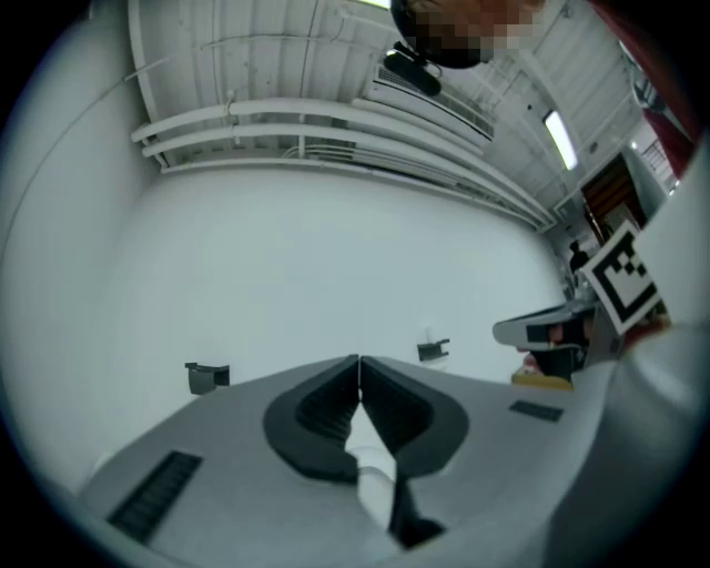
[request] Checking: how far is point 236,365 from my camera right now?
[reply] About 60.2 cm
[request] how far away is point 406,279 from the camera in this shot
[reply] About 100.5 cm
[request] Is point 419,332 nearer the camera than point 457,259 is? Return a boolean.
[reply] True
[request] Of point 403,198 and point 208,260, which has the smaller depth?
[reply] Point 208,260
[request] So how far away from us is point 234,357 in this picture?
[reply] About 61.1 cm
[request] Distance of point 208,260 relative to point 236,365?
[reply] About 57.3 cm
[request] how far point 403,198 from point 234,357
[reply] About 157.0 cm
